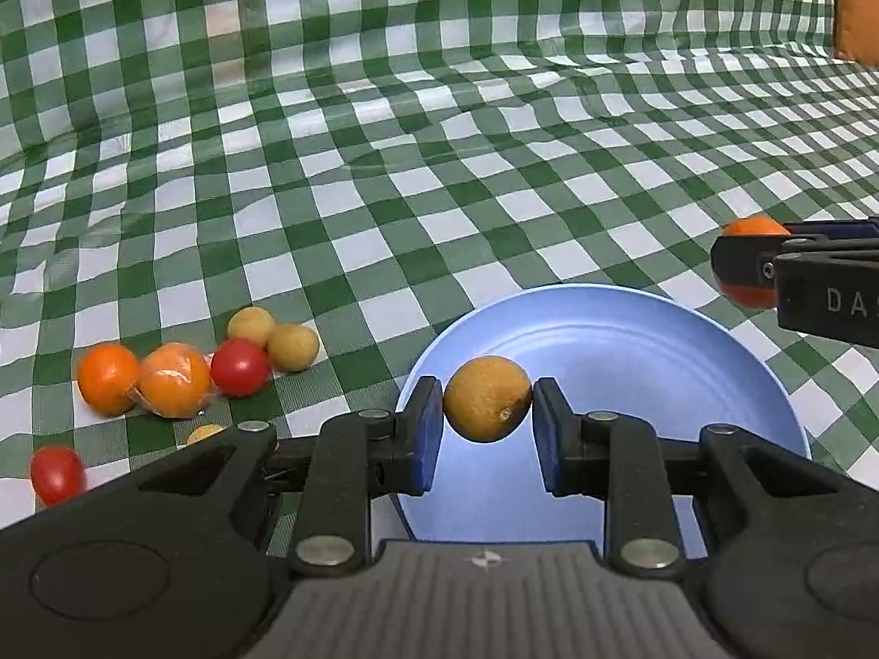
After turning this image 90 degrees to the right, is the blue plate located at (618, 349) in the bottom or top half?
Bottom.

Between the small yellow-brown fruit located at (487, 396) and the red tomato located at (239, 369), which would min() with key set to pixel x return, the red tomato located at (239, 369) or the small yellow-brown fruit located at (487, 396)?
The red tomato.

If I drag the small yellow-brown fruit located at (487, 396) straight away from the red tomato located at (239, 369), which way does it move in the image, right or left?
Right.

